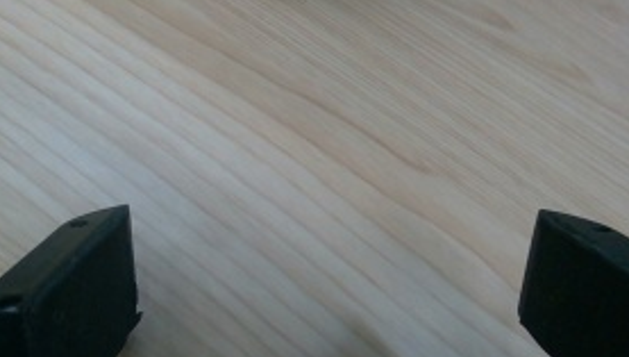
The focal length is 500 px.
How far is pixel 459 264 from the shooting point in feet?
0.453

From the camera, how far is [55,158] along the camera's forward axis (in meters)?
0.114

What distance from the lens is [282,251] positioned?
12.2 centimetres

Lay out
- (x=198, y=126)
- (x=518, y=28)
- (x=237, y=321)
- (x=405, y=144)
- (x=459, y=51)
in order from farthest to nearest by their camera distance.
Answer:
(x=518, y=28)
(x=459, y=51)
(x=405, y=144)
(x=198, y=126)
(x=237, y=321)

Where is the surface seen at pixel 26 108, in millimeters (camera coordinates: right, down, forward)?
(-71, -17, 118)

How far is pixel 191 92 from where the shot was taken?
138 mm

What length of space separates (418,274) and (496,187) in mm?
45

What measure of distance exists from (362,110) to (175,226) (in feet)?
0.232

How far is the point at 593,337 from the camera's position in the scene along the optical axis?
0.251 feet

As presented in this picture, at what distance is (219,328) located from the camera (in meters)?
0.106

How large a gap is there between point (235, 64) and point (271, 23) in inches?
0.94

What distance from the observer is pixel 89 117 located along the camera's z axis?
0.402ft

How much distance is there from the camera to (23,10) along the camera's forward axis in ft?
0.437

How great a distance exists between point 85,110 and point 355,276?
0.264ft

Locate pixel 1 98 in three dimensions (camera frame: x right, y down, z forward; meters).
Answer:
(-0.077, -0.020, 0.117)

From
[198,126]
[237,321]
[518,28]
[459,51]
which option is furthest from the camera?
[518,28]

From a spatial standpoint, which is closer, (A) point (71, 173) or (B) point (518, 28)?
(A) point (71, 173)

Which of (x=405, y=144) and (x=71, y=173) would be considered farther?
(x=405, y=144)

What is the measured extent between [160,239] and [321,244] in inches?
1.58

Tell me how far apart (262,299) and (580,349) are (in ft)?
0.210

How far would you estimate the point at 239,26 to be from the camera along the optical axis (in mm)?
158

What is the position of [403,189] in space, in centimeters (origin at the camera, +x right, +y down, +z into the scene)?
(2.5, 0.3, 14.5)

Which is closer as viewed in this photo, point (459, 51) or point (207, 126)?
point (207, 126)
